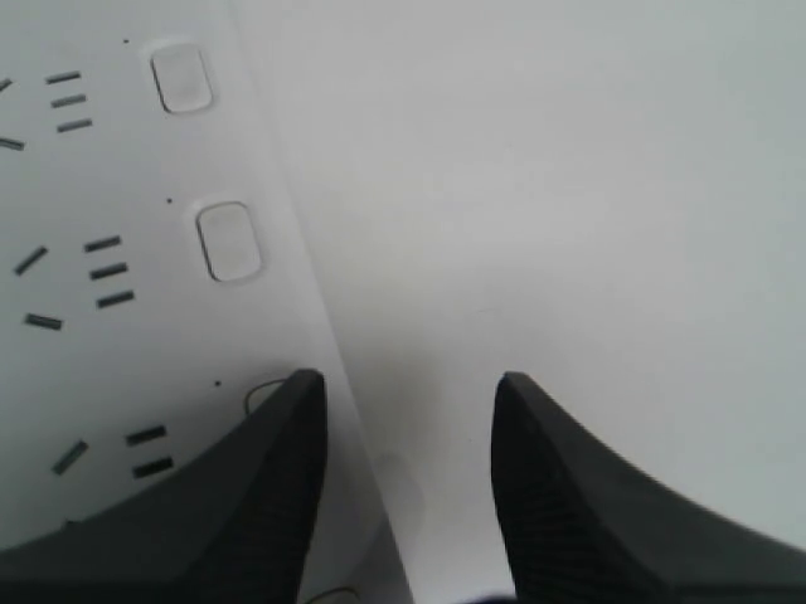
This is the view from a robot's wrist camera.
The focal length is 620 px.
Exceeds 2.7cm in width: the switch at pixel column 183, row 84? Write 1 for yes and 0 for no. 0
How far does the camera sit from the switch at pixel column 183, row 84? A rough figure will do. approx. 15cm
